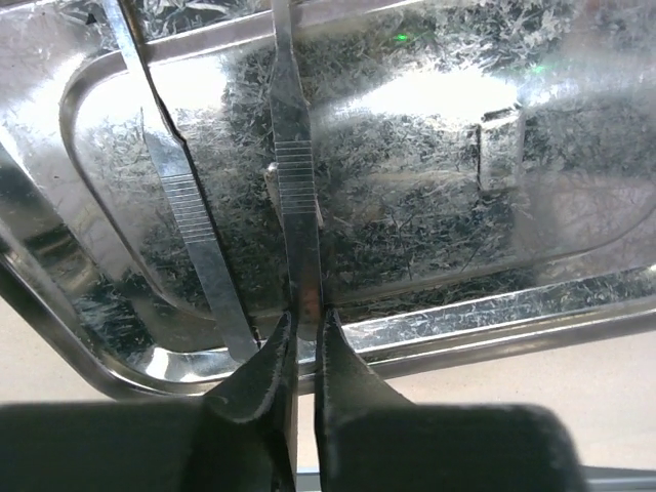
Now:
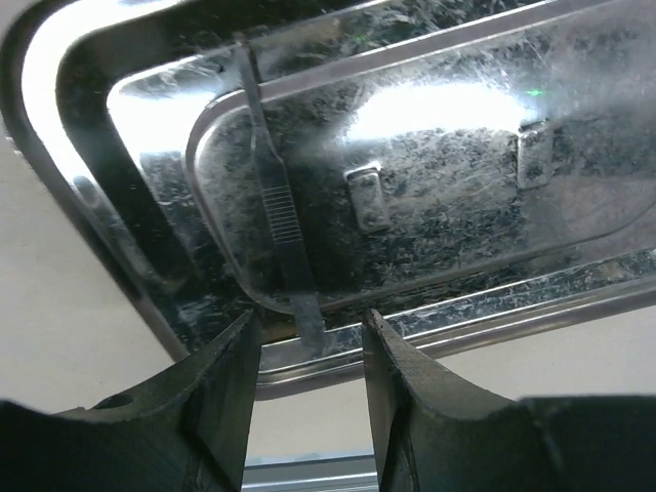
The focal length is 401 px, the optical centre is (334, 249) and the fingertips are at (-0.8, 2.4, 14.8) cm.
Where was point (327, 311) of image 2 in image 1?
[257, 320]
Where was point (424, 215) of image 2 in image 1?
[366, 217]
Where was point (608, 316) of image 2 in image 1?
[586, 342]
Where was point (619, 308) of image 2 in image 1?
[598, 333]
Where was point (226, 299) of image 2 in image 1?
[137, 301]
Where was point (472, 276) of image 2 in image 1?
[427, 289]
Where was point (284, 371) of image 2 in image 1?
[204, 382]
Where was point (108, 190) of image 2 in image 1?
out of view
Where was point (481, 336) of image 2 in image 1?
[435, 357]
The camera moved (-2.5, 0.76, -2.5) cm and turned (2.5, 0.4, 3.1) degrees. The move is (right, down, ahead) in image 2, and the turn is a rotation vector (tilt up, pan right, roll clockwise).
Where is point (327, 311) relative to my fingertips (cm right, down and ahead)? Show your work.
Match in image 1: (257, 320)
Lens distortion: small
Without the rotation = (257, 320) rotated by (-2.5, -0.4, -3.1) degrees = (258, 342)
Disparity in x = 258 - 327 = -69 px
Pixels from centre = 258 - 334 = -76 px
Depth = (focal length × move right - pixels from centre × move ahead) / disparity = (401 × (-2.5) - (-76) × (-2.5)) / (-69) = (-1002.5 - 190) / (-69) = -1192.5 / (-69) = 17.3 cm
Right of the camera = (x - centre x) × depth / focal length = (327 - 334) × 17.3 / 401 = -0.3 cm
Down from the camera = (y - centre y) × depth / focal length = (311 - 249) × 17.3 / 401 = 2.7 cm
From the fingertips = (right, down, depth) - fingertips = (-0.3, 2.7, 17.3) - (-0.8, 2.4, 14.8) = (0.5, 0.3, 2.5) cm
Between the fingers? no
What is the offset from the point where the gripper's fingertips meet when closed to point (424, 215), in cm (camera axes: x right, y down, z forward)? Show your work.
Match in image 1: (366, 217)
Lens distortion: small
Without the rotation = (366, 217) rotated by (-2.5, -0.4, -3.1) degrees = (362, 233)
Disparity in x = 362 - 424 = -62 px
Pixels from centre = 362 - 334 = 28 px
Depth = (focal length × move right - pixels from centre × move ahead) / disparity = (401 × (-2.5) - 28 × (-2.5)) / (-62) = (-1002.5 - (-70)) / (-62) = -932.5 / (-62) = 15.0 cm
Right of the camera = (x - centre x) × depth / focal length = (424 - 334) × 15.0 / 401 = 3.4 cm
Down from the camera = (y - centre y) × depth / focal length = (215 - 249) × 15.0 / 401 = -1.3 cm
From the fingertips = (right, down, depth) - fingertips = (3.4, -1.3, 15.0) - (-0.8, 2.4, 14.8) = (4.2, -3.7, 0.2) cm
Between the fingers? no
